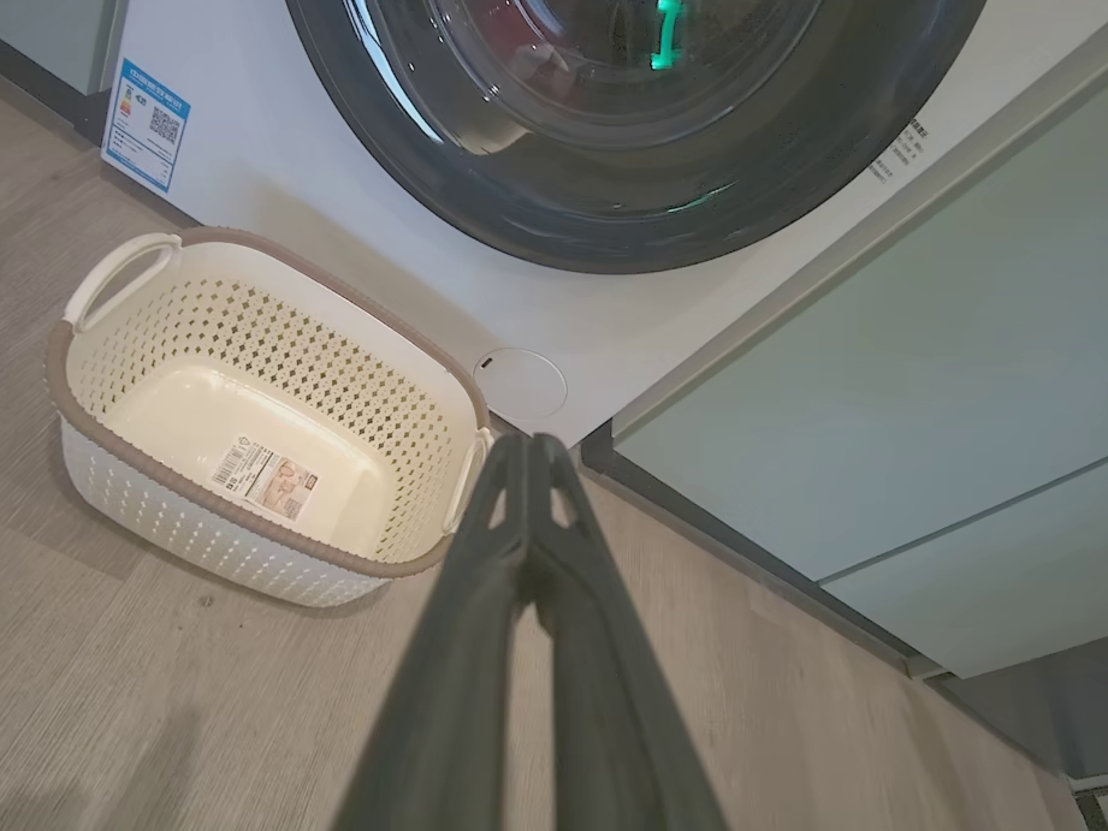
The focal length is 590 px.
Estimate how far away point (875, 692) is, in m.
0.967
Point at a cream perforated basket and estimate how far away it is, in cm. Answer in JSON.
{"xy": [278, 441], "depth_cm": 56.0}
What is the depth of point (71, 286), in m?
0.538
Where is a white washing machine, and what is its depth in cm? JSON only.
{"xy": [562, 147], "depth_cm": 49.0}
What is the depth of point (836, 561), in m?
0.839
